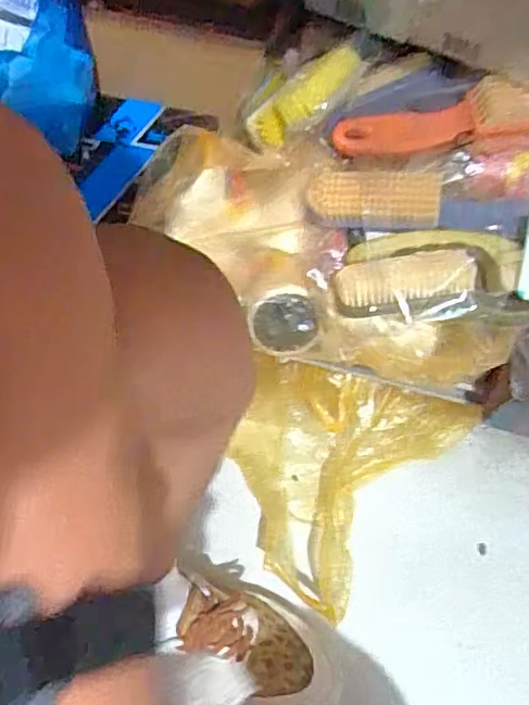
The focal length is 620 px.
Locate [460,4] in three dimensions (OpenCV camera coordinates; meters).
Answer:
(0.165, -0.292, 0.543)

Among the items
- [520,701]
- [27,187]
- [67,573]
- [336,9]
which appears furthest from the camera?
[520,701]

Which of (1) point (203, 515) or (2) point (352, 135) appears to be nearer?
(2) point (352, 135)

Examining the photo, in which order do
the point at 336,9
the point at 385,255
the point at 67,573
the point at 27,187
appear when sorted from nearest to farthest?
the point at 67,573 < the point at 27,187 < the point at 385,255 < the point at 336,9

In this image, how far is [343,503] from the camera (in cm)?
68.4

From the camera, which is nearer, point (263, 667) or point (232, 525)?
point (263, 667)

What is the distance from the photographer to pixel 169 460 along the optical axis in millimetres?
361

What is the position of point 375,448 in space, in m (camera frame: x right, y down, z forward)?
(0.122, 0.106, 0.678)

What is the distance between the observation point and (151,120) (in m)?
0.613

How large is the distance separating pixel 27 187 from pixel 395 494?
59.8cm

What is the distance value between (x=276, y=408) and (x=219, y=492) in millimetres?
115

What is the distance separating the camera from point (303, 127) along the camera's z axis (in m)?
0.489

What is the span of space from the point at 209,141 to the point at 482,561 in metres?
0.537

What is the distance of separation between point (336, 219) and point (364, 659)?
1.467ft

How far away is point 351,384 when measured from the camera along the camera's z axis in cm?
68.7

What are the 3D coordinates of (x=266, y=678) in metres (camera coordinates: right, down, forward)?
(0.002, 0.308, 0.570)

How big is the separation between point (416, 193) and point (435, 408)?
0.865 feet

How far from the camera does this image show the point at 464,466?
72.6cm

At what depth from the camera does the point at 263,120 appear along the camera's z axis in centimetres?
51.4

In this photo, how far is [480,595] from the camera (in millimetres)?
684

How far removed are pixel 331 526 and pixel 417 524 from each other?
0.120 meters

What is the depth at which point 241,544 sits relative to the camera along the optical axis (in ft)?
2.259

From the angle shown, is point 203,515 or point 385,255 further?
point 203,515
